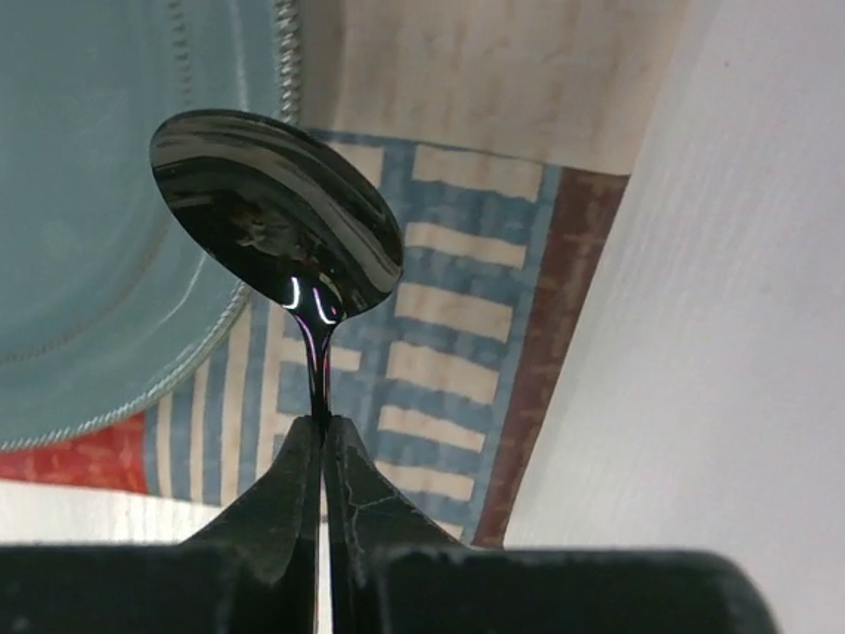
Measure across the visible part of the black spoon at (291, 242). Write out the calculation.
Physical size ≈ 3.1 cm
Edge pixels: (240, 278), (372, 188)
Apparent size = √((372 − 240)² + (278 − 188)²) = 160 px
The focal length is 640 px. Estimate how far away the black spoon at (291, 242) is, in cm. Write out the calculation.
Depth = focal length × physical size / apparent size = 640 × 3.1 / 160 = 12.4 cm
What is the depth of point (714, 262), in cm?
17.4
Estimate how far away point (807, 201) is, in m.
0.164
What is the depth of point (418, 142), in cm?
16.1
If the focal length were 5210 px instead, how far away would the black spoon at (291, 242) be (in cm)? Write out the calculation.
Depth = focal length × physical size / apparent size = 5210 × 3.1 / 160 = 100.9 cm
